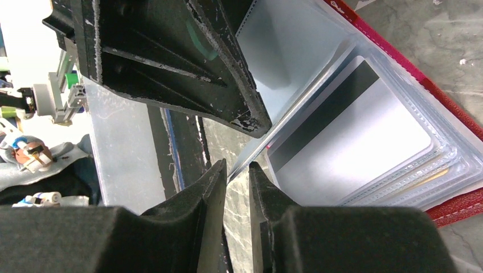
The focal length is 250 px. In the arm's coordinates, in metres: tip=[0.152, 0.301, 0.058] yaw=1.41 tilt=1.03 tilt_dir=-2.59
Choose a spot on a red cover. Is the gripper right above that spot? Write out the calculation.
Red cover: pixel (463, 207)
Spot straight below the gripper: (265, 158)
Offset right in the picture ≈ 0.099 m
Offset up in the picture ≈ -0.006 m
Picture right, in the arm's axes = (cos(yaw), sin(yaw)) = (cos(1.41), sin(1.41)) = (0.160, 0.987)
Picture up, in the arm's axes = (-sin(yaw), cos(yaw)) = (-0.987, 0.160)
Move = offset right × picture right + offset up × picture up = 0.099 × (0.160, 0.987) + (-0.006) × (-0.987, 0.160) = (0.022, 0.097) m
Target = tip + move = (0.152, 0.301) + (0.022, 0.097) = (0.174, 0.398) m
Length of the move = √(0.022² + 0.097²) = 0.099 m
Lined up (within 0.02 m)? 0.099 ≥ 0.02, so no
